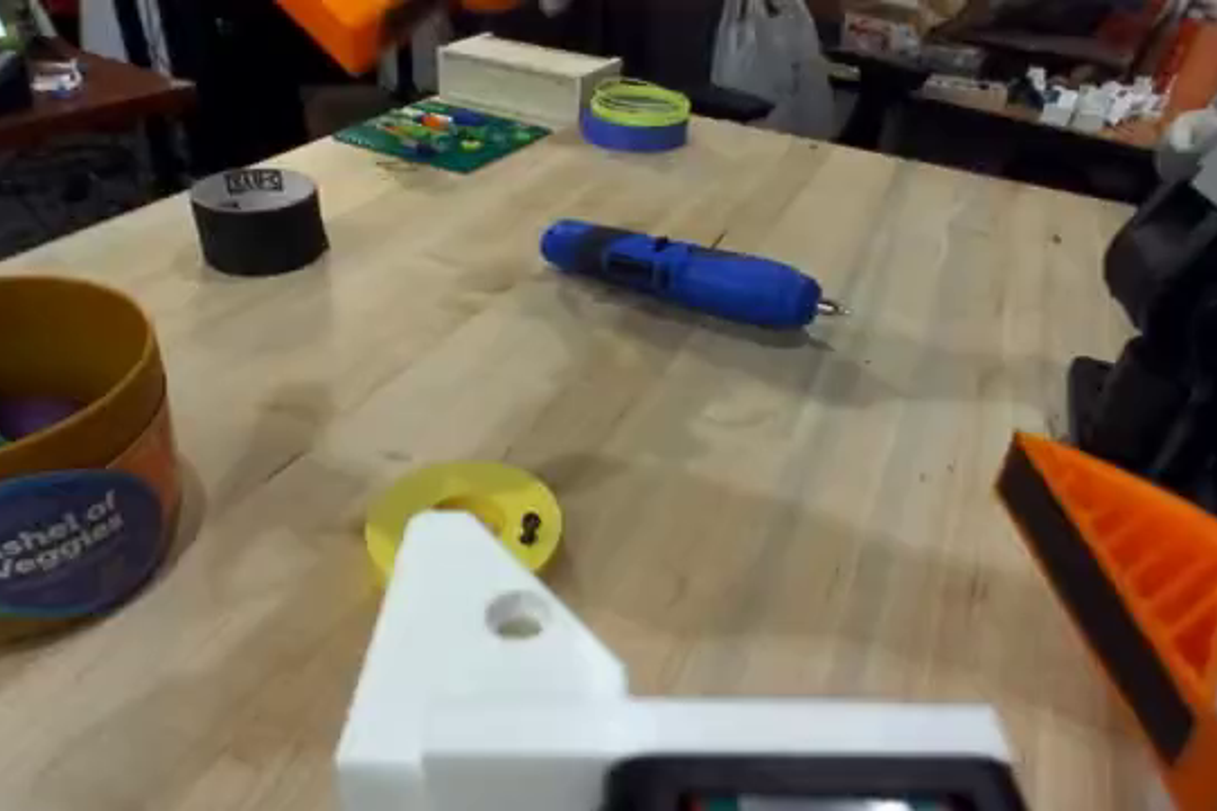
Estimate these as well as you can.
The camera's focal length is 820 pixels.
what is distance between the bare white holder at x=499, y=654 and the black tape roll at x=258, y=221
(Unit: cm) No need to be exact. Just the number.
52
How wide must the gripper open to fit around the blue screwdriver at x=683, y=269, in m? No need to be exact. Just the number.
0.04
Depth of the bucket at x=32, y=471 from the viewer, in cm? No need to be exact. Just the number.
28
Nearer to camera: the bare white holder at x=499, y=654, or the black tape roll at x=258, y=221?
bare white holder
